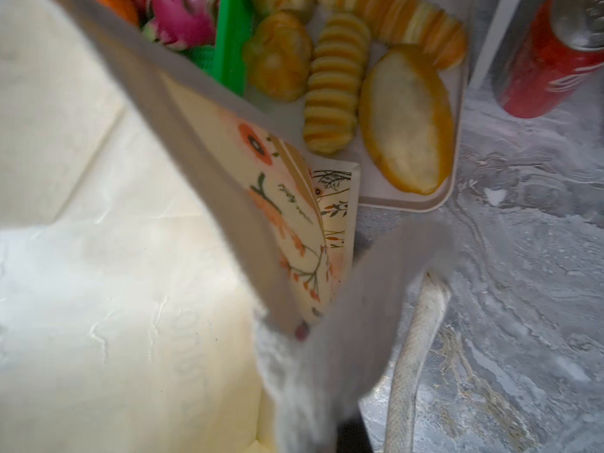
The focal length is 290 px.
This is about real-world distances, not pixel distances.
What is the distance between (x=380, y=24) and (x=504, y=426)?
428mm

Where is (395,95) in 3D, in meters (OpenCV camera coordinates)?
(0.091, -0.120, 0.273)

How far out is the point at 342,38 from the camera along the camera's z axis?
12.44 inches

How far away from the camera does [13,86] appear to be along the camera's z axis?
8.1 centimetres

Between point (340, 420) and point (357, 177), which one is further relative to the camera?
point (357, 177)

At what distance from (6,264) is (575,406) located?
472 millimetres

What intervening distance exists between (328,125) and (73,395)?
31.0 centimetres

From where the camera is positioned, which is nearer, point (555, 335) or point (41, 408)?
point (41, 408)

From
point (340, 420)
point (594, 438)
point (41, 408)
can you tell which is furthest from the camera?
point (594, 438)

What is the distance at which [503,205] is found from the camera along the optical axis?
0.289 meters

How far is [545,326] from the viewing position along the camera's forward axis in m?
0.272

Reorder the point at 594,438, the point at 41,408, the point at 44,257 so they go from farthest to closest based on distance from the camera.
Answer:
the point at 594,438, the point at 41,408, the point at 44,257

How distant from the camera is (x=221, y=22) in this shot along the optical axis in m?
0.300

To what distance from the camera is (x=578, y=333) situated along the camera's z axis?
262mm

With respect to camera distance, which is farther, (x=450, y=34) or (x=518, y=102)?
(x=450, y=34)

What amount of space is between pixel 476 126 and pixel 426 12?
12.4cm

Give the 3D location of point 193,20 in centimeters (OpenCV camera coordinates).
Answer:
(-12.1, -21.9, 34.1)

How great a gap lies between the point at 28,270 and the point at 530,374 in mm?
426

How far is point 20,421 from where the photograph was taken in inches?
8.48

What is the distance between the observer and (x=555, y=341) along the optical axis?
268 mm

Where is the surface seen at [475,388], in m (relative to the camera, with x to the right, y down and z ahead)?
(0.188, 0.165, 0.292)

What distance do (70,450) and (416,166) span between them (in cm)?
35.6

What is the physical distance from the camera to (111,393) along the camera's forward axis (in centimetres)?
23.6
